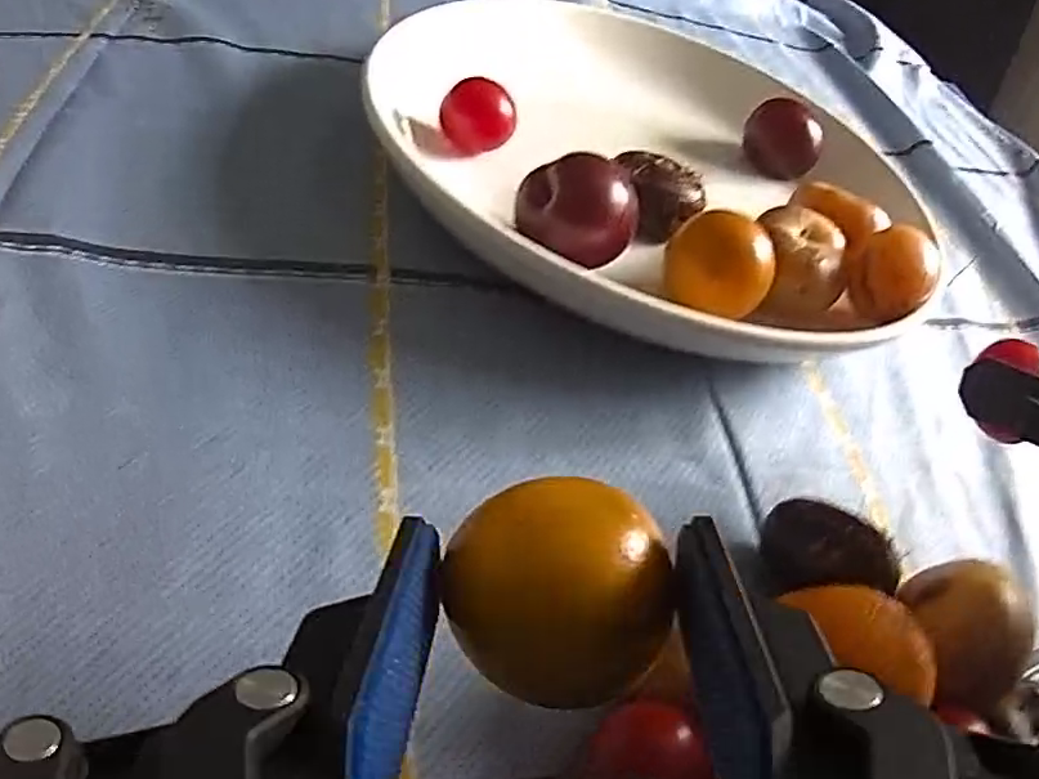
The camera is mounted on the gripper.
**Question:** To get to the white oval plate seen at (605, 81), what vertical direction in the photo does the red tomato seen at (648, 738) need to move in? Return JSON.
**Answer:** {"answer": "up"}

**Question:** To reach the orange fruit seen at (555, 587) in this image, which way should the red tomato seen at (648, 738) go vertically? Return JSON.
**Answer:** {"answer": "up"}

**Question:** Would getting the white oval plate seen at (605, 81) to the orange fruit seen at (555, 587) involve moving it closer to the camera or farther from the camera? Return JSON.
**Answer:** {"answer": "closer"}

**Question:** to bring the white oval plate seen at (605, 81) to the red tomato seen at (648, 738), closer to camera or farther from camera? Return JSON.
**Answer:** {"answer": "closer"}

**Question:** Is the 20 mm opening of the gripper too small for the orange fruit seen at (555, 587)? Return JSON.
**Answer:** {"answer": true}

